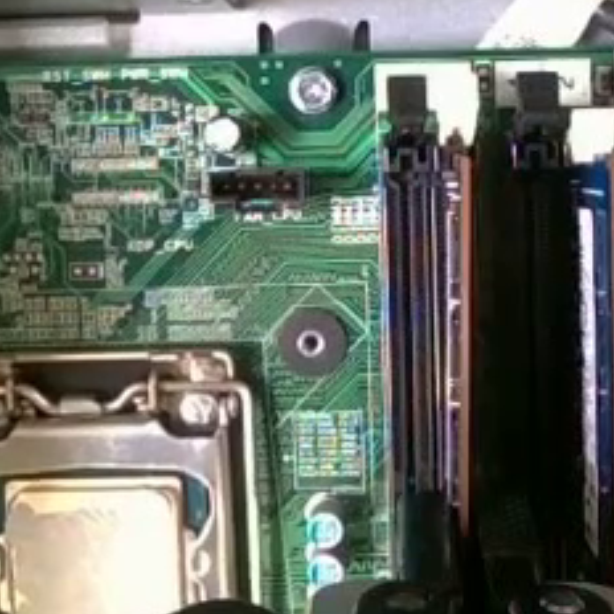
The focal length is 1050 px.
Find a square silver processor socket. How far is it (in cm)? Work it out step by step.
Position in the image: (99, 570)
Edge pixels: (5, 574), (185, 564)
Size in pixels = √((185 − 5)² + (574 − 564)²) = 180 px
True size ≈ 3.1 cm
Depth = focal length × true size / size in pixels = 1050 × 3.1 / 180 = 18.1 cm
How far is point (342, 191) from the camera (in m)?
0.180
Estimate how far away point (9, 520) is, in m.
0.177
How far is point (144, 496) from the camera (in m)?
0.178
